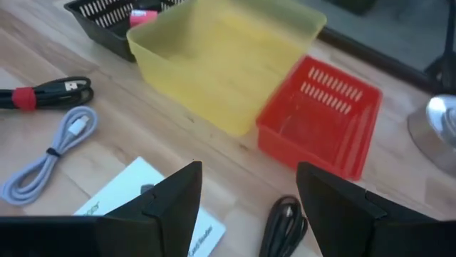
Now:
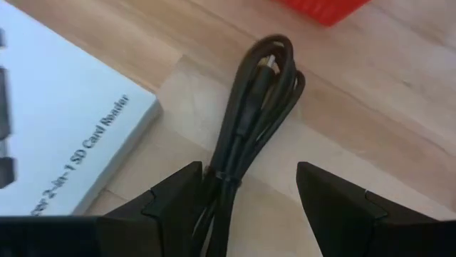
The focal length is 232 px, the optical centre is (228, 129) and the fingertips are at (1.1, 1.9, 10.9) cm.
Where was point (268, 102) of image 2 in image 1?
[290, 231]
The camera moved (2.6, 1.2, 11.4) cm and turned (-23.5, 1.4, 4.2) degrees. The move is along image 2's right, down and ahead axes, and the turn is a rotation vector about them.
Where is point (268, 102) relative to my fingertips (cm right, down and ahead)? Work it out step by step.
Same point in image 1: (290, 231)
Lens distortion: too large to triangulate
Depth by eye ≈ 11.7 cm
Right of the camera = (x - centre x) × depth / focal length = (268 - 228) × 11.7 / 232 = 2.0 cm
Down from the camera = (y - centre y) × depth / focal length = (102 - 129) × 11.7 / 232 = -1.4 cm
From the fingertips = (right, down, depth) - fingertips = (2.0, -1.4, 11.7) - (1.1, 1.9, 10.9) = (0.9, -3.3, 0.8) cm
Between the fingers? no
